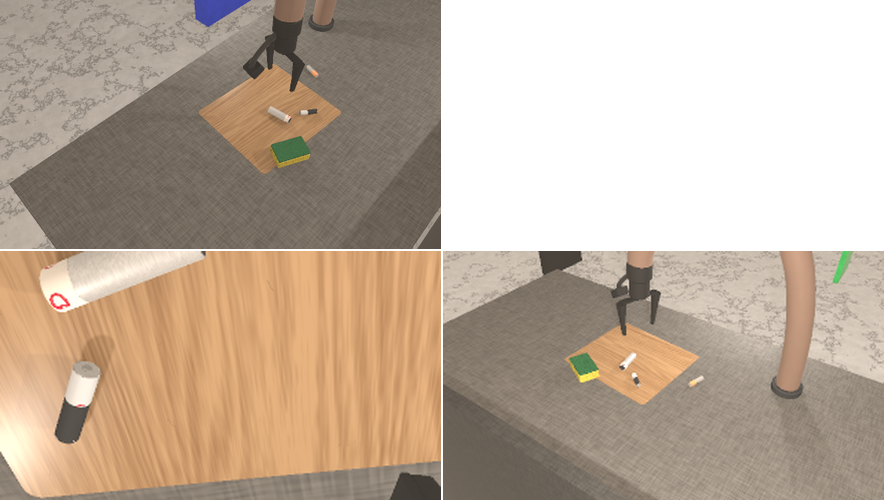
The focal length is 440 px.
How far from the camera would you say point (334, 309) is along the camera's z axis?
21.3 centimetres

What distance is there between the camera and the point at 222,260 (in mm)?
197

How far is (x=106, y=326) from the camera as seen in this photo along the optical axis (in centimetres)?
21.6

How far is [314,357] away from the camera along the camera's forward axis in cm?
22.8

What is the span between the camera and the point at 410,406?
9.76 inches

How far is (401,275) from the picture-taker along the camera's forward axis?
0.204 m
